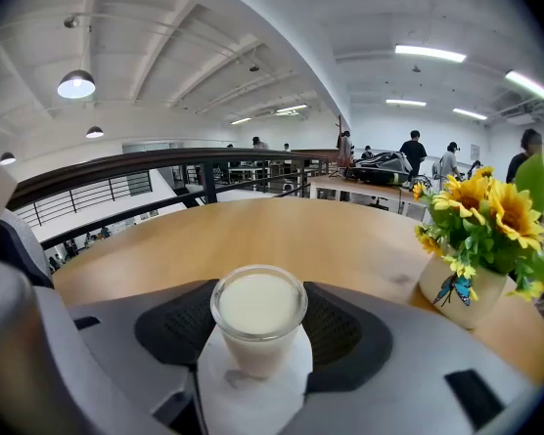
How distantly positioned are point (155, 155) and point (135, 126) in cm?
638.6

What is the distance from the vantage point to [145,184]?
15.599ft

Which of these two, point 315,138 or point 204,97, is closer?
point 204,97

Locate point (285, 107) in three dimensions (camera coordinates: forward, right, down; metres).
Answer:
(4.923, 0.571, -4.290)

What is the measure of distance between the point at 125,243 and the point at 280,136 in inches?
278.88

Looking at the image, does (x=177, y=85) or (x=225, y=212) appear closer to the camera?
(x=225, y=212)

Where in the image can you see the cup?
(258, 318)

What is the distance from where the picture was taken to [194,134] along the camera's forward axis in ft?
18.623

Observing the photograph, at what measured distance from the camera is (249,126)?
7.011 meters

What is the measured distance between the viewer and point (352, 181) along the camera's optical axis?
3.700ft

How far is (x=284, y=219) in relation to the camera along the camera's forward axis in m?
0.415

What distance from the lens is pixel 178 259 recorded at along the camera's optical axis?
232 mm

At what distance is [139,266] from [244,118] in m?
7.230

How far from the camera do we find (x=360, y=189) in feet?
3.262

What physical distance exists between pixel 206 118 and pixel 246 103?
7.893ft

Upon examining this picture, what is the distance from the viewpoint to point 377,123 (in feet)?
13.951

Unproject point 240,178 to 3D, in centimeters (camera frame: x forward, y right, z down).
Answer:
(499.6, -111.2, -137.8)

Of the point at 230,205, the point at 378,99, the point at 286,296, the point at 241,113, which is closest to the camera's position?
the point at 286,296
